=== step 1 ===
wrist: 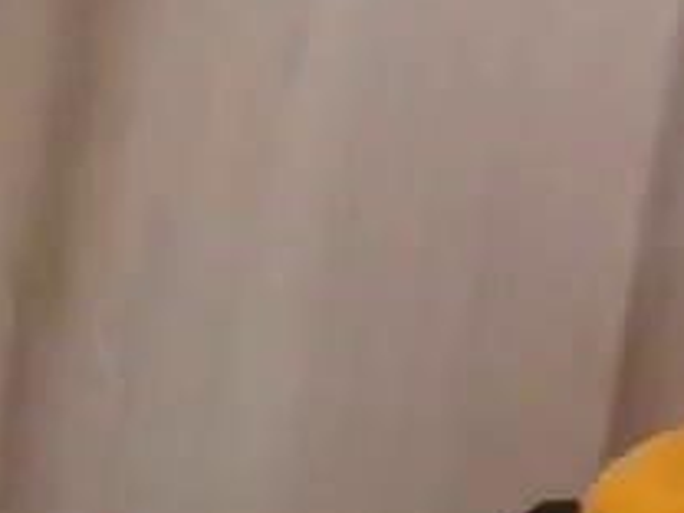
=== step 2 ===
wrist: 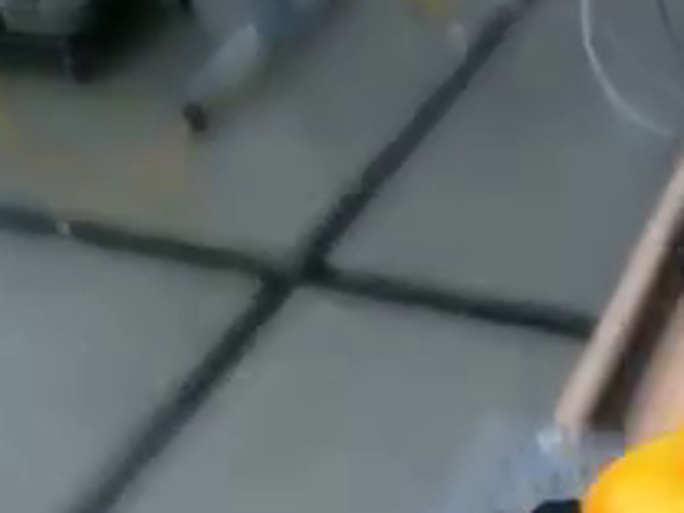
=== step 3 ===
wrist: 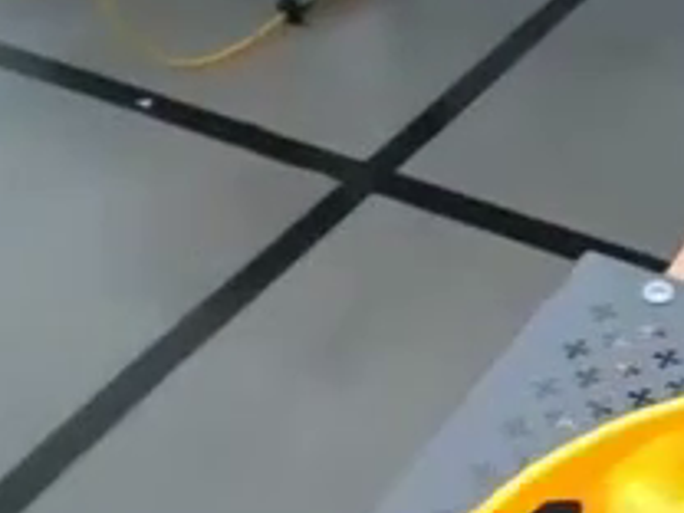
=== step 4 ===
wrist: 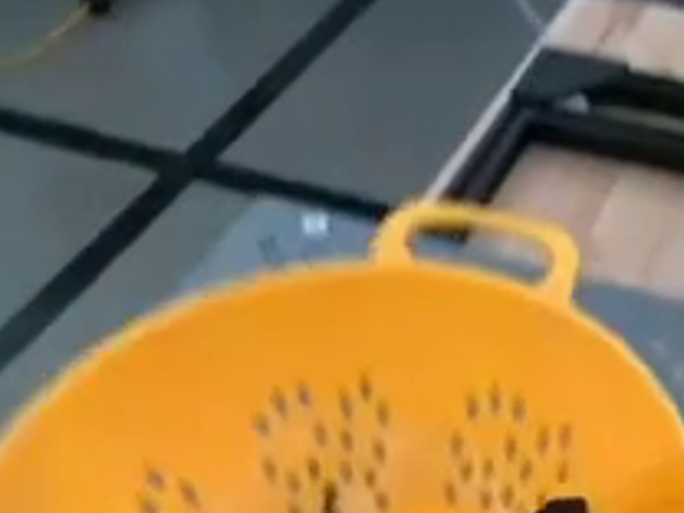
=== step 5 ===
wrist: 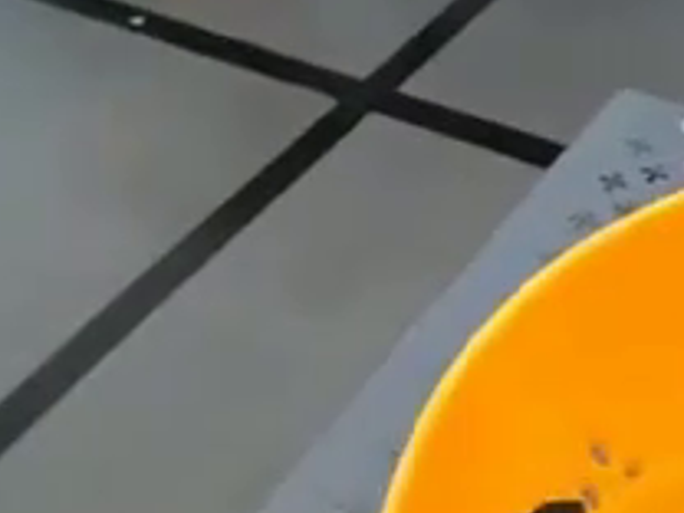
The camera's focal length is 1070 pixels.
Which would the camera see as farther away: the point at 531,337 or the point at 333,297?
the point at 333,297

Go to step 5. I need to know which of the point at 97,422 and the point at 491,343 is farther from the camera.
the point at 97,422

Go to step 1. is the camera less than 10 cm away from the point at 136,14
nope

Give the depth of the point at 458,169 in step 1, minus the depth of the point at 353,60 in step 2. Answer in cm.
-261 cm

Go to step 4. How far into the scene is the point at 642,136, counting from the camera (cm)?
63 cm

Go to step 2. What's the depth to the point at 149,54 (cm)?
297 cm

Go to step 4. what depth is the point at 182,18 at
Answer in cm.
256 cm

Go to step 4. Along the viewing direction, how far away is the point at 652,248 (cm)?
58 cm

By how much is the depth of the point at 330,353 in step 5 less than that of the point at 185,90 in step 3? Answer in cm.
80 cm

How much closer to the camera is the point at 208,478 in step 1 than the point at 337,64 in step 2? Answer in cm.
260 cm

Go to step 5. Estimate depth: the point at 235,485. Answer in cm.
147 cm

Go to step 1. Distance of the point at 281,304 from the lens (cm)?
14 cm

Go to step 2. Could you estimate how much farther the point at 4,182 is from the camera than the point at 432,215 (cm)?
44 cm

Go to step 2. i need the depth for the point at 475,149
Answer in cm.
233 cm

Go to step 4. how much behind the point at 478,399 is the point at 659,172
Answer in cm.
35 cm

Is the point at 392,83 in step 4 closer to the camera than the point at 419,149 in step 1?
nope

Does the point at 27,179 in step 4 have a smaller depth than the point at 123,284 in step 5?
nope

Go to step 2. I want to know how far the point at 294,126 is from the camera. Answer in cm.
255 cm

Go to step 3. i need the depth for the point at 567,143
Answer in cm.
206 cm

